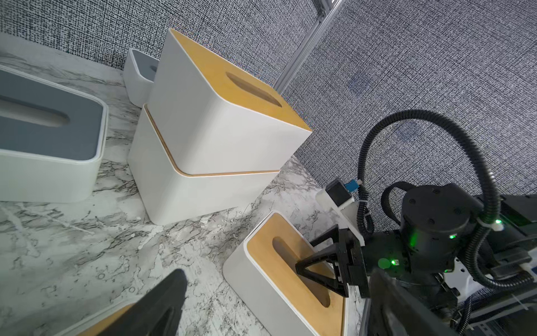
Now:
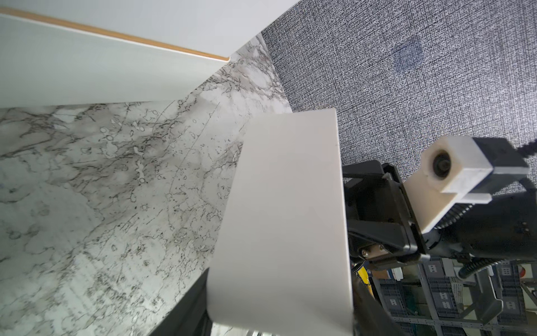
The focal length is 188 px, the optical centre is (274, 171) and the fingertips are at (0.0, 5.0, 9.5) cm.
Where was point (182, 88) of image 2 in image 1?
[251, 196]
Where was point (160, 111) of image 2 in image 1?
[243, 211]
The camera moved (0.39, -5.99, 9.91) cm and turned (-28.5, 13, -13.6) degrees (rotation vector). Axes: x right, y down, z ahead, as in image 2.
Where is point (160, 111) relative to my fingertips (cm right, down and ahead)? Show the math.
In image 1: (243, 211)
Lens distortion: small
Corrected for the turn = (243, 211) rotated by (28.5, -13, 13.6) degrees = (197, 100)
Parallax in x = 197 - 160 = 37 px
Pixels from centre = 197 - 274 = -77 px
Depth = (focal length * move right - pixels from centre * move ahead) / parallax = (188 * 0.39 - (-77) * 9.91) / 37 = (73.32 - (-763.07)) / 37 = 836.39 / 37 = 22.6 cm
Right of the camera ~ -13.8 cm
Down from the camera ~ -6.7 cm
Offset = (right, down, depth) - fingertips = (-13.8, -6.7, 22.6) - (0.0, 5.0, 9.5) = (-13.8, -11.7, 13.1) cm
Would the fingertips close on that exact spot? no
